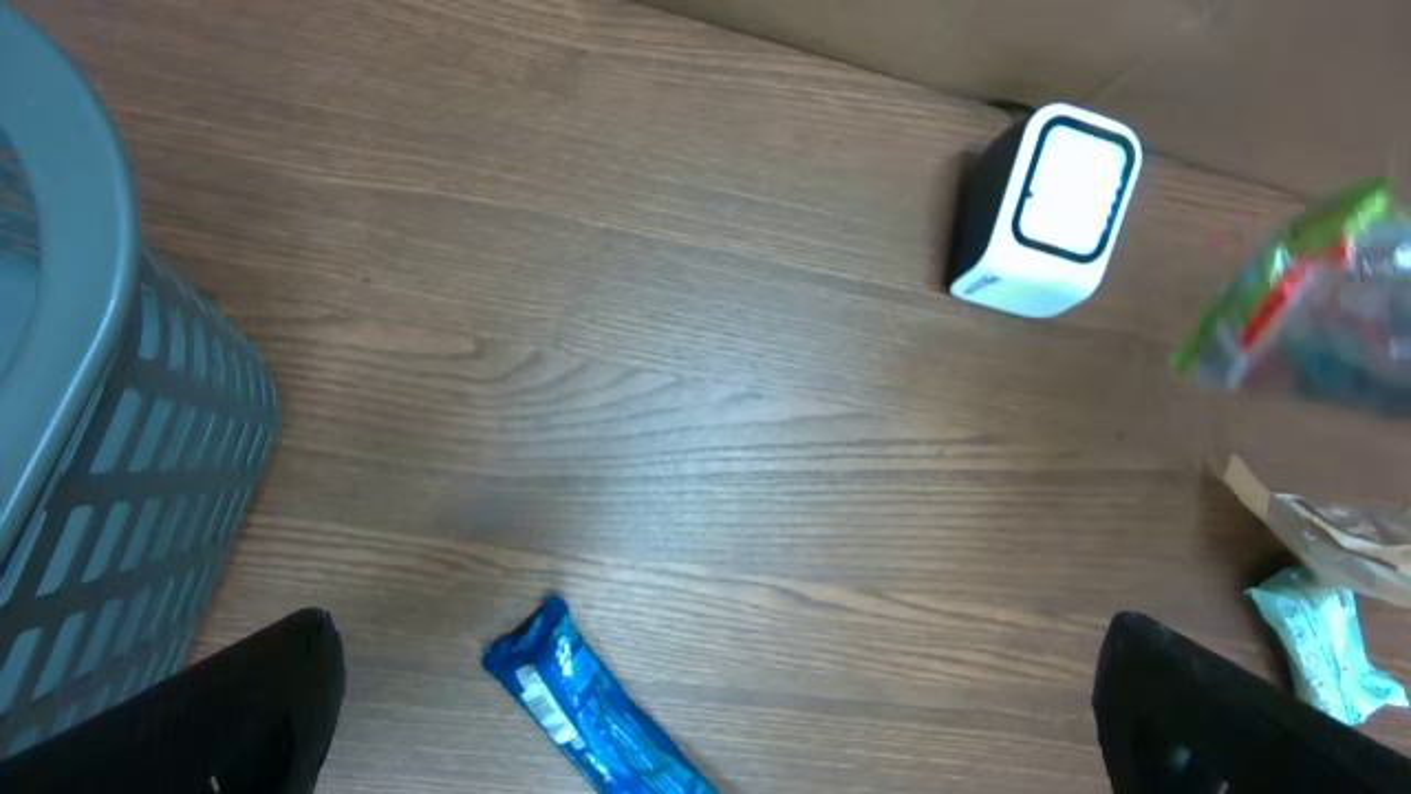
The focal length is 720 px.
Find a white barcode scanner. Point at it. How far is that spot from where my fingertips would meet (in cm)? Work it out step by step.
Where the fingertips would meet: at (702, 652), depth ≈ 9.5 cm
White barcode scanner: at (1050, 179), depth ≈ 45.8 cm
Forward = object depth - fingertip depth = 45.8 - 9.5 = 36.3 cm
Right of the fingertips ≈ 22.0 cm
Down from the fingertips ≈ -17.5 cm
Distance = √(forward² + right² + down²) = √(36.3² + 22.0² + (-17.5)²) = 45.9 cm
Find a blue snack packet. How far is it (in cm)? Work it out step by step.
Position in the image: (541, 660)
Edge pixels: (563, 751), (627, 698)
Size in pixels = √((627 - 563)² + (751 - 698)²) = 83 px
True size ≈ 4.8 cm
Depth = focal length · true size / size in pixels = 720 · 4.8 / 83 = 41.6 cm
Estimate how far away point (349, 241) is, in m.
0.435
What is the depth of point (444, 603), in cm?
42.5
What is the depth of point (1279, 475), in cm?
57.1
